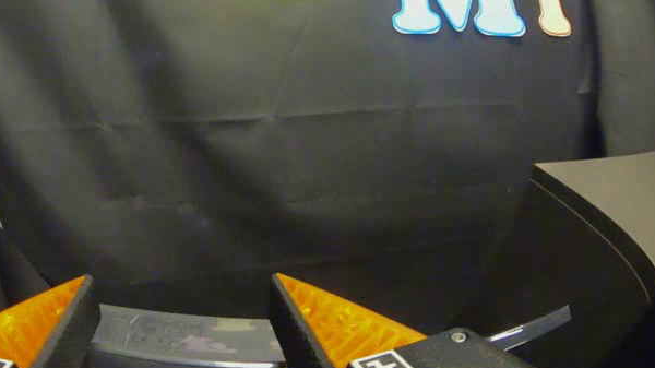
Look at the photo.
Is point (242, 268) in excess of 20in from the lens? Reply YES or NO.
YES
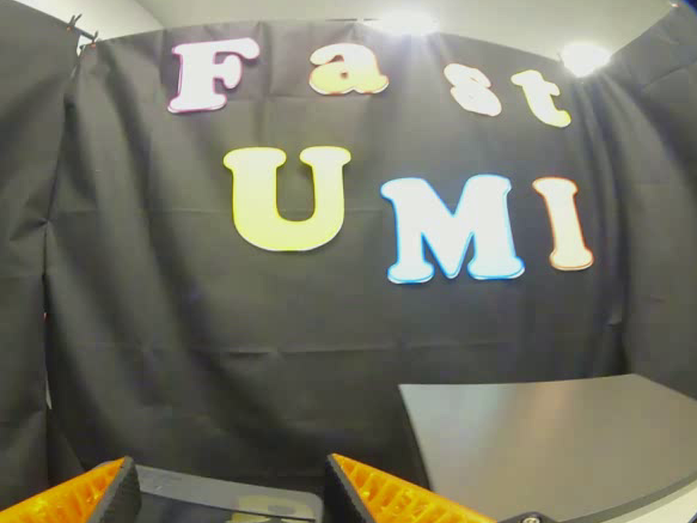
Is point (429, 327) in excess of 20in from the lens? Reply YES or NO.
YES
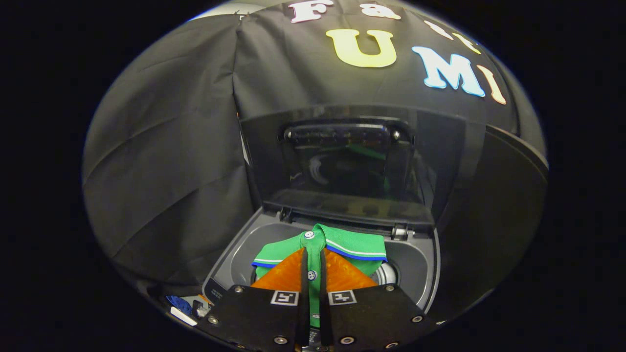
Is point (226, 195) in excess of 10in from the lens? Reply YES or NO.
YES
